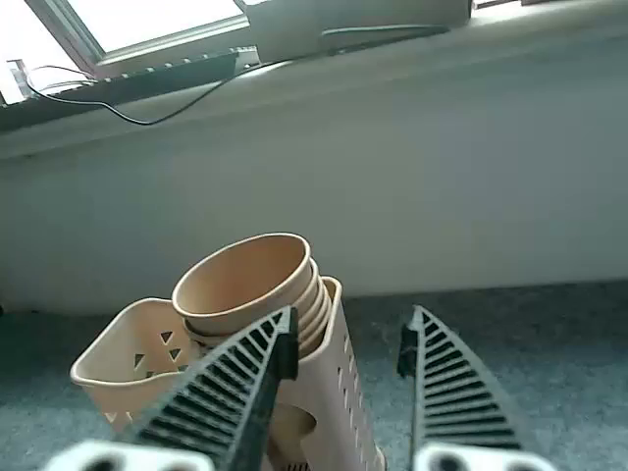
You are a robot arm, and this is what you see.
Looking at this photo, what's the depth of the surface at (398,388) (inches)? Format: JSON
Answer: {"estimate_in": 15.2}
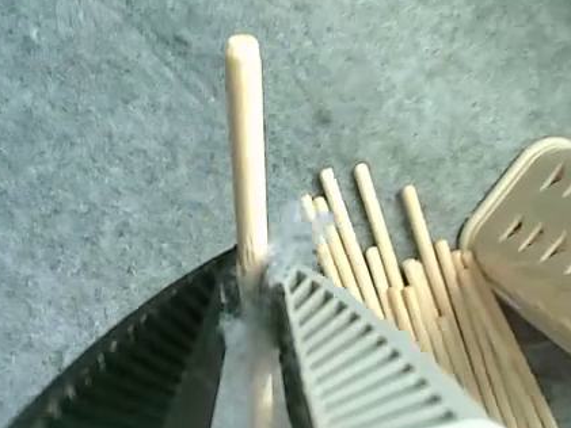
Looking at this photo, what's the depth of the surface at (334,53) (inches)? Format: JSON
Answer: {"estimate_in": 10.1}
